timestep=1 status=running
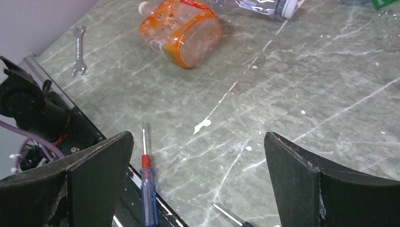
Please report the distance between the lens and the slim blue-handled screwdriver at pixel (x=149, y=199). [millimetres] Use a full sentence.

As far as I can tell, the slim blue-handled screwdriver at pixel (x=149, y=199) is 325 millimetres from the camera.

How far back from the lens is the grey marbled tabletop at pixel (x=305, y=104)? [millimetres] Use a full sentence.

From where the picture was taken, the grey marbled tabletop at pixel (x=305, y=104) is about 329 millimetres away.

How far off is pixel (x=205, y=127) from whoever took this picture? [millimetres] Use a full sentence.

Relative to the camera, pixel (x=205, y=127) sits at a depth of 364 millimetres.

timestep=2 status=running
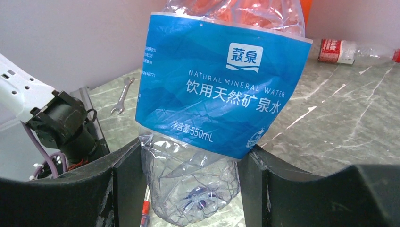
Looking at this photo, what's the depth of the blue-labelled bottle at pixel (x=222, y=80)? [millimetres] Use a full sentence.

Seen from the camera, the blue-labelled bottle at pixel (x=222, y=80) lies at a depth of 99 millimetres.

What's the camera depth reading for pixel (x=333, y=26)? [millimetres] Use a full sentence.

From the lens, pixel (x=333, y=26) is about 608 millimetres away.

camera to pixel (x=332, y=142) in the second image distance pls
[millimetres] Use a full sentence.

From where the picture was taken, pixel (x=332, y=142) in the second image is about 386 millimetres away.

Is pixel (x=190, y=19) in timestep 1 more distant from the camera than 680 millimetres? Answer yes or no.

No.

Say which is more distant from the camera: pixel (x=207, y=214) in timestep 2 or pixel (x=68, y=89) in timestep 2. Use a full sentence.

Between pixel (x=207, y=214) in timestep 2 and pixel (x=68, y=89) in timestep 2, the one lying at greater depth is pixel (x=68, y=89) in timestep 2.

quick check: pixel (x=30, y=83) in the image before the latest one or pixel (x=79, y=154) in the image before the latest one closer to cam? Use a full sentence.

Of pixel (x=79, y=154) in the image before the latest one and pixel (x=30, y=83) in the image before the latest one, the one nearer the lens is pixel (x=79, y=154) in the image before the latest one.

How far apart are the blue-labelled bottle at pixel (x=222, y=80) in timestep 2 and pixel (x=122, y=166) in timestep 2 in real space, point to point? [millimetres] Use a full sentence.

The blue-labelled bottle at pixel (x=222, y=80) in timestep 2 and pixel (x=122, y=166) in timestep 2 are 61 millimetres apart.

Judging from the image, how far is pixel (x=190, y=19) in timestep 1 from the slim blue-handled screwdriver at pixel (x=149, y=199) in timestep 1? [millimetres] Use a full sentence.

The 3D distance between pixel (x=190, y=19) in timestep 1 and the slim blue-handled screwdriver at pixel (x=149, y=199) in timestep 1 comes to 294 millimetres.

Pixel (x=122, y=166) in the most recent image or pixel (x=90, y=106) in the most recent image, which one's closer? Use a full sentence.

In the comparison between pixel (x=90, y=106) in the most recent image and pixel (x=122, y=166) in the most recent image, the closer to the camera is pixel (x=122, y=166) in the most recent image.

